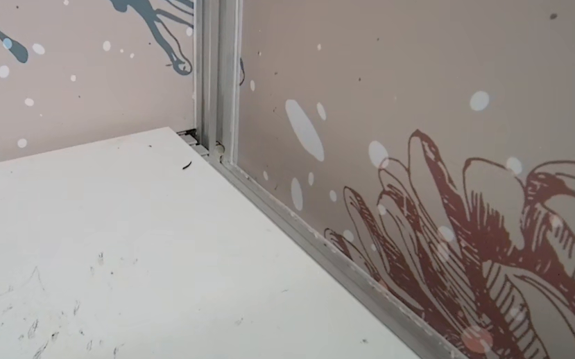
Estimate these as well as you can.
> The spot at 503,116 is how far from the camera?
29.1 centimetres
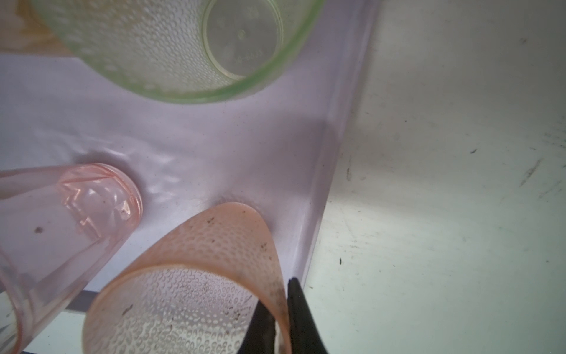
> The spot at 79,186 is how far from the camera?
10.6 centimetres
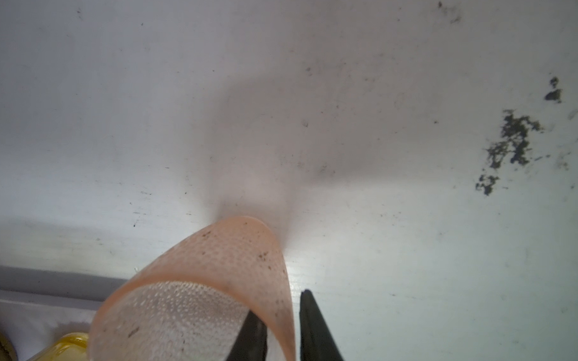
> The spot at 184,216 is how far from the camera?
14.4 centimetres
